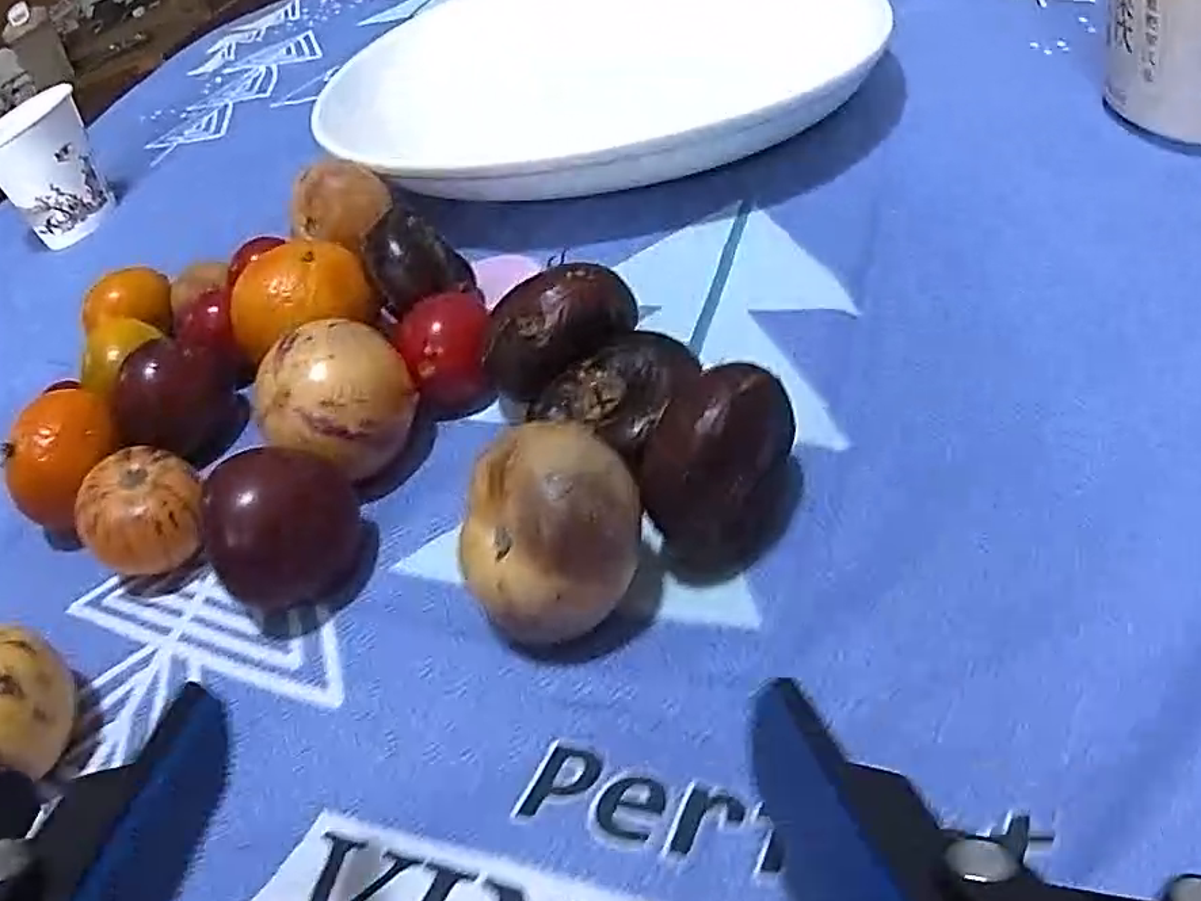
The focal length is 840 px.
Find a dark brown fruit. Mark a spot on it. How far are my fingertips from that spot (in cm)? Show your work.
Where the fingertips would meet: pixel (500, 705), depth ≈ 12.9 cm
Dark brown fruit: pixel (559, 317), depth ≈ 20.2 cm
Forward = object depth - fingertip depth = 20.2 - 12.9 = 7.3 cm
Right of the fingertips ≈ 1.5 cm
Down from the fingertips ≈ -7.5 cm
Total distance = √(forward² + right² + down²) = √(7.3² + 1.5² + (-7.5)²) = 10.6 cm
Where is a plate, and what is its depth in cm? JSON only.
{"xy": [635, 67], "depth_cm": 35.3}
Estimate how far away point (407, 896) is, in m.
0.145
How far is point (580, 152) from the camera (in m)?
0.245
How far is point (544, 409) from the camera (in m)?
0.202
